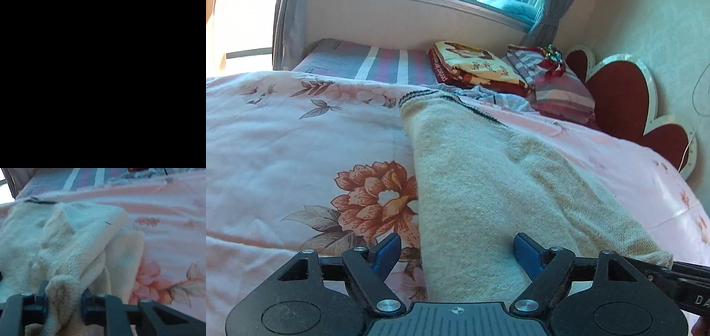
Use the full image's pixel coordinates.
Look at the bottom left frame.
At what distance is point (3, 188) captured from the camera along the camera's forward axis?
2573 millimetres

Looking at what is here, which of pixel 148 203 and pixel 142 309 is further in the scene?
pixel 148 203

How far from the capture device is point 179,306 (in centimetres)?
21.0

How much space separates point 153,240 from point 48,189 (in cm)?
110.4

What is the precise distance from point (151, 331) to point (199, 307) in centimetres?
16.0

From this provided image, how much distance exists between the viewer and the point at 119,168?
1284 mm

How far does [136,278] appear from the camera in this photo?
247 mm

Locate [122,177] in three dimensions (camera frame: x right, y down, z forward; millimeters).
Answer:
(115, -391, 1038)

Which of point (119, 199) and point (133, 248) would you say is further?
point (119, 199)

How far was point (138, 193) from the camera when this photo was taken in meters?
0.39

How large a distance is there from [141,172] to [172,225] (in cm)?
72.9

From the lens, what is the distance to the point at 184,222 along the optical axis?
0.31 metres

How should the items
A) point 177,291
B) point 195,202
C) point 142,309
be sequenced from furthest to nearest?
point 195,202, point 177,291, point 142,309

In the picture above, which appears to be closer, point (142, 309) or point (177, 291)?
point (142, 309)

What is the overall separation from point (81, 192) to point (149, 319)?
15.05 inches

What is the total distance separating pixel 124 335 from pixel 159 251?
0.22 m

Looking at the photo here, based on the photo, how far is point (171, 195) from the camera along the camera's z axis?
36.8 cm

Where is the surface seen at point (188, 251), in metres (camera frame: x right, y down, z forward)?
(0.119, 0.001, 0.263)

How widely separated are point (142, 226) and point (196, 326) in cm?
25.8

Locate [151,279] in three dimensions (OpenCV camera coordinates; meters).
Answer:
(0.060, 0.034, 0.244)

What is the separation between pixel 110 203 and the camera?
0.38 m

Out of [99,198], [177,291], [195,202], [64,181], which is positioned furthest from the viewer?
[64,181]

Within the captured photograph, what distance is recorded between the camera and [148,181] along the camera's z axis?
1.375 ft
